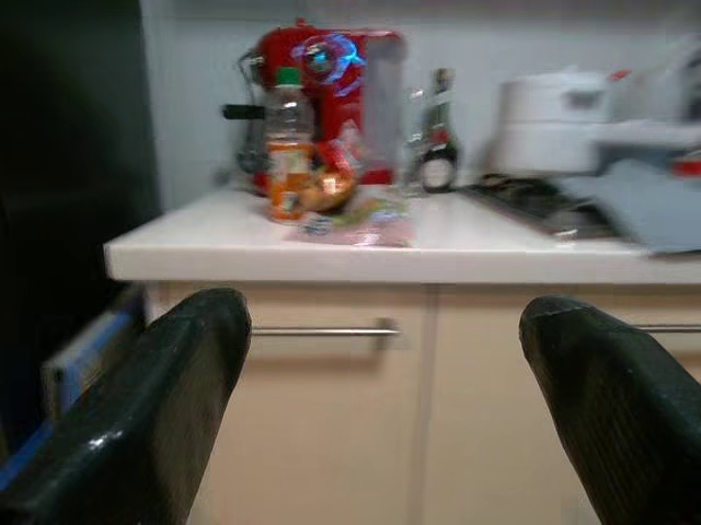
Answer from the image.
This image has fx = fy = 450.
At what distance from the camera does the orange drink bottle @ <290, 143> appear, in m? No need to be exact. About 0.56 metres.
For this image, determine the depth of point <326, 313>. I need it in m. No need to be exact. About 0.50 metres.
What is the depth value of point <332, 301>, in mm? About 495 millimetres.
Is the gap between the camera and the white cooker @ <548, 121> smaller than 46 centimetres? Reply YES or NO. NO.
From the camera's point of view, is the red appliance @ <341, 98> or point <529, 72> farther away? Point <529, 72>.
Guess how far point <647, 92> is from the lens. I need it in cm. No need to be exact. About 82 centimetres.
